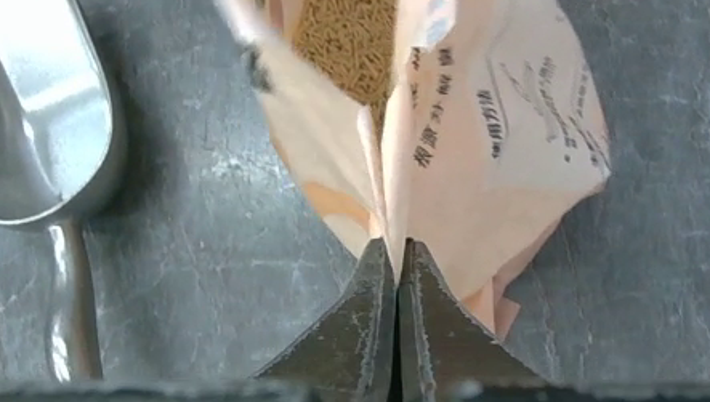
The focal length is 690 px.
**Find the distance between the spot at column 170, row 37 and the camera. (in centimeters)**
Approx. 36.8cm.

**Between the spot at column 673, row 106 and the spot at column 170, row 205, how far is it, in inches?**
Approx. 9.6in.

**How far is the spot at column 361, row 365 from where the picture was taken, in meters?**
Approx. 0.083m.

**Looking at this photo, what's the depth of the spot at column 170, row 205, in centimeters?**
Approx. 34.4cm.

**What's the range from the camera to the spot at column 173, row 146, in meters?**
Approx. 0.352m.

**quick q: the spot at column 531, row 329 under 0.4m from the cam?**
Yes.

